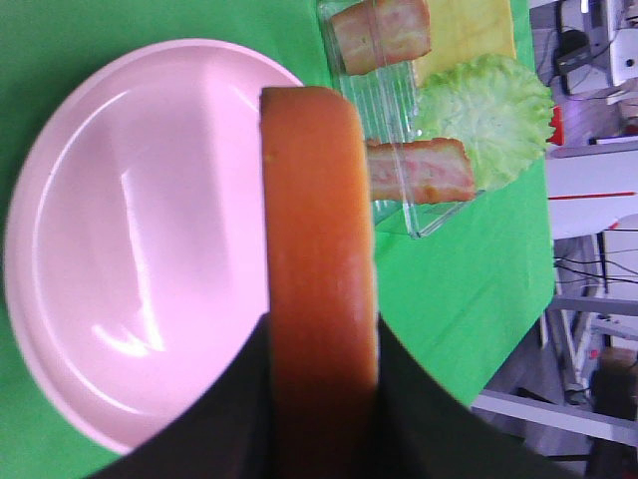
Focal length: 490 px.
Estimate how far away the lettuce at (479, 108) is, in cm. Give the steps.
Real size ≈ 11.2 cm
Edges: (438, 72), (537, 158)
Apparent size = √((537 − 438)² + (158 − 72)²) = 131 px
Depth = focal length × real size / apparent size = 490 × 11.2 / 131 = 41.9 cm
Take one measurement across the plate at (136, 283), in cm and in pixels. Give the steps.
Real size ≈ 17.8 cm
Edges: (110, 448), (170, 41)
Apparent size = √((170 − 110)² + (448 − 41)²) = 411 px
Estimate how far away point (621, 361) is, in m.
3.62
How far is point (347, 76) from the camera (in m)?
0.37
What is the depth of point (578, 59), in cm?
315.1
